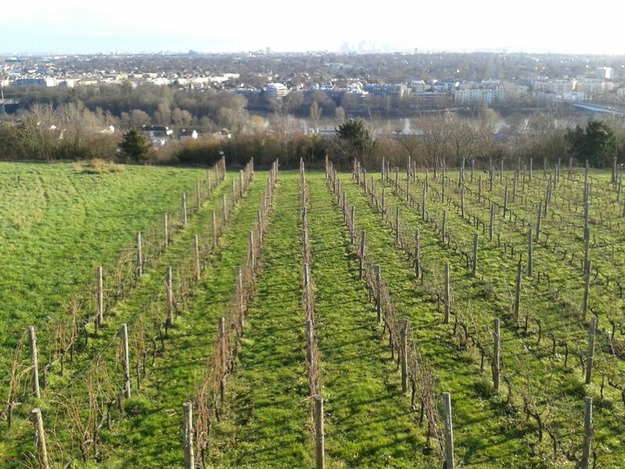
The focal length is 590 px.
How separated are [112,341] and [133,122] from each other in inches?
1953

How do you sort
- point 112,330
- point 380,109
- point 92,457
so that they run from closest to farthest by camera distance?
point 92,457
point 112,330
point 380,109

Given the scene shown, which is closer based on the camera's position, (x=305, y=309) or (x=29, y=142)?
(x=305, y=309)

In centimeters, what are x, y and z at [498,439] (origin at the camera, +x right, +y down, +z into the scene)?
(213, 235, 679)

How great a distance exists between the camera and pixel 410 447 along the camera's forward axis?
21.9 ft

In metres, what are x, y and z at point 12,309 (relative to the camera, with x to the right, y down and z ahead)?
(-5.32, 1.32, 10.49)

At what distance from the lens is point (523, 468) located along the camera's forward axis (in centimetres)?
629

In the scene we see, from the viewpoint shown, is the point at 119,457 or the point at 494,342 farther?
the point at 494,342

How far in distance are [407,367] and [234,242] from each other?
815 centimetres

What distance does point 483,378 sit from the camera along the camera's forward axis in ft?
26.8

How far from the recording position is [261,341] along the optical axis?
9.41 meters

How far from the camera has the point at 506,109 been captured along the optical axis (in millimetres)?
61625

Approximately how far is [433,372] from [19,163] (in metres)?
26.8

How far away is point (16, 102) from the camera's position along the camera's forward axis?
65.2 meters

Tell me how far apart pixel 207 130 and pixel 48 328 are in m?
39.9

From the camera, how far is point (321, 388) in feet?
26.0

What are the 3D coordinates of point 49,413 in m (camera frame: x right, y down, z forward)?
(-3.28, 2.23, 7.39)

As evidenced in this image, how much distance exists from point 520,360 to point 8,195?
1785 centimetres

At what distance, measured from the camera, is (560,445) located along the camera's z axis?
21.6ft

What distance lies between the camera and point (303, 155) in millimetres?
33031

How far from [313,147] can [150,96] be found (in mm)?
35702

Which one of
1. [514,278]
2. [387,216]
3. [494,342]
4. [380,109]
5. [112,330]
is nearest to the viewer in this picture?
[494,342]

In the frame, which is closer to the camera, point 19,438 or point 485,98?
point 19,438
